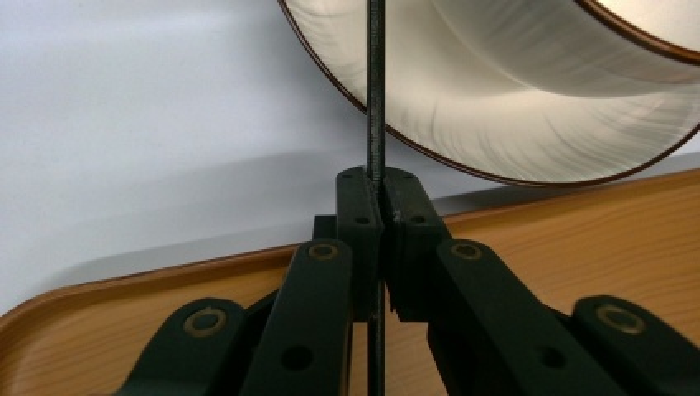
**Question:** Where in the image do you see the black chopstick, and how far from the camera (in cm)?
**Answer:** (x=375, y=99), 9cm

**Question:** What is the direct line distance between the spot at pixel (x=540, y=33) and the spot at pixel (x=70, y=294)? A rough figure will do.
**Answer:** 13cm.

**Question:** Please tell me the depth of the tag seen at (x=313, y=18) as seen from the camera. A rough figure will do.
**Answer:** I can't answer that: there isn't a tag in the photo.

